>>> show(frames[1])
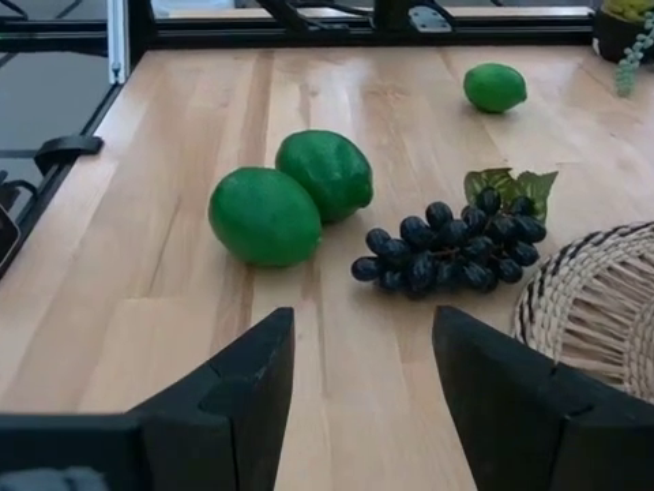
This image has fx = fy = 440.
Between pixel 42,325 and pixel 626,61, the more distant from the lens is pixel 626,61.
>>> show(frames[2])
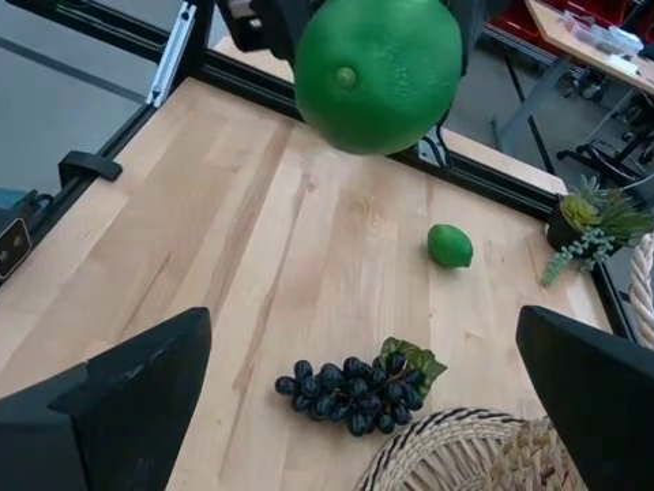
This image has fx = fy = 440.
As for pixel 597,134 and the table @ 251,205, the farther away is pixel 597,134.
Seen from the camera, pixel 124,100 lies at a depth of 179.0 cm.
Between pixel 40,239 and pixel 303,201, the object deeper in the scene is pixel 303,201.
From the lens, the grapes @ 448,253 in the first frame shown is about 29.3 cm away.
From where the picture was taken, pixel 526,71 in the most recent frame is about 374.3 cm away.
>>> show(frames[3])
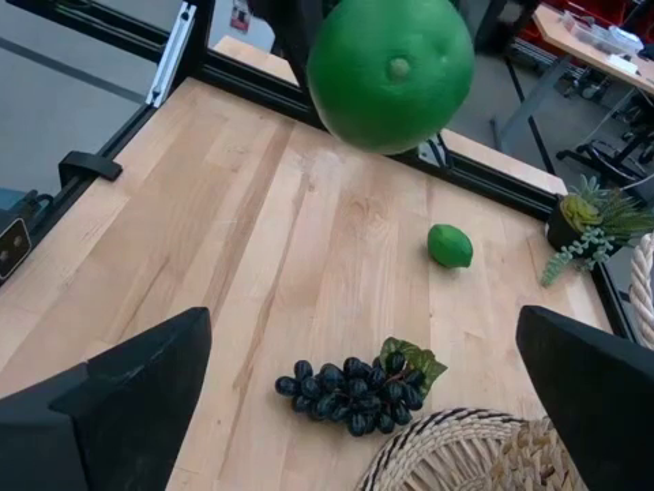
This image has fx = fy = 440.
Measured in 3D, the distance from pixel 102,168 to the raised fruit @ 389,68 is 43.2 cm.
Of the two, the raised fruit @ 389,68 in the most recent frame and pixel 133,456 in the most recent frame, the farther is the raised fruit @ 389,68 in the most recent frame.
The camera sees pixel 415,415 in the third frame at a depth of 43.2 cm.
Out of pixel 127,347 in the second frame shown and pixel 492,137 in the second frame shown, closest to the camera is pixel 127,347 in the second frame shown.
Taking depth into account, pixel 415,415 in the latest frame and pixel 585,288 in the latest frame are 41.2 cm apart.
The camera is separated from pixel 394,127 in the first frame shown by 47.2 cm.
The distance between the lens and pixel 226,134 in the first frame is 45.6 cm.
